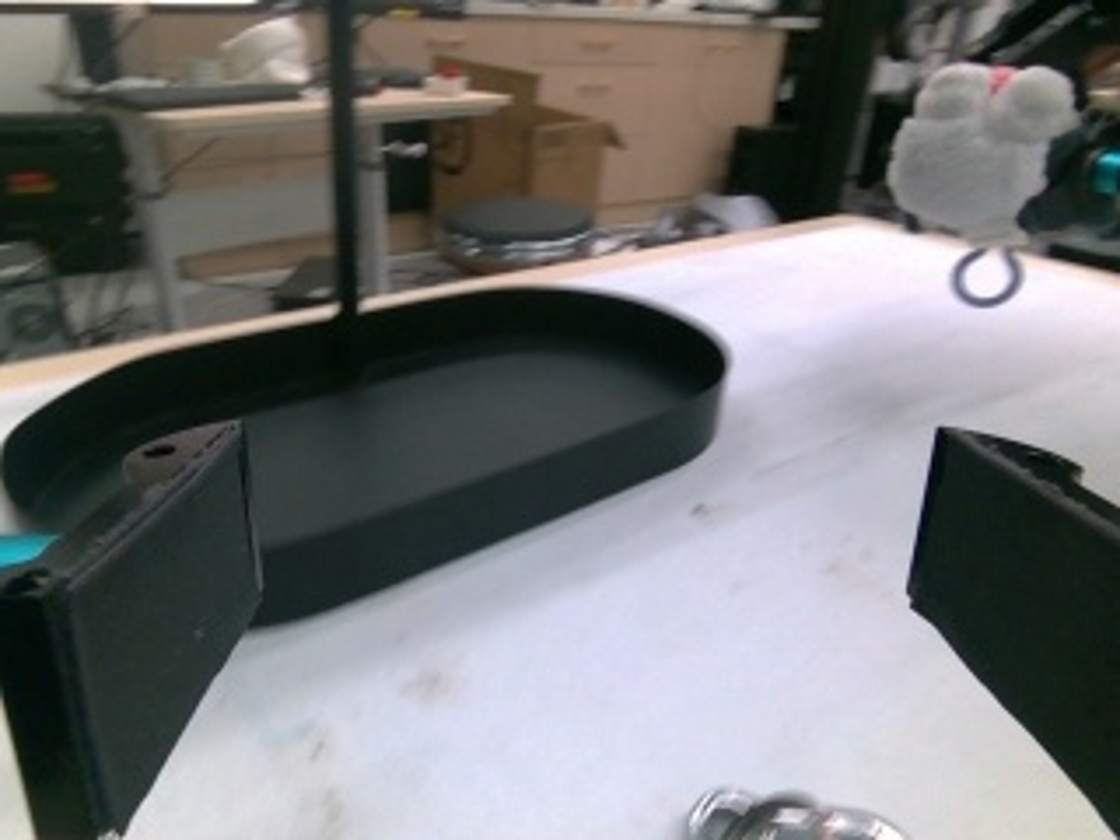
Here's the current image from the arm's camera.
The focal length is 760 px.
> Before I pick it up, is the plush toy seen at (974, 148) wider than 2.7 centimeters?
yes
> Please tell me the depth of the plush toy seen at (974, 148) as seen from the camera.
about 26.3 centimeters
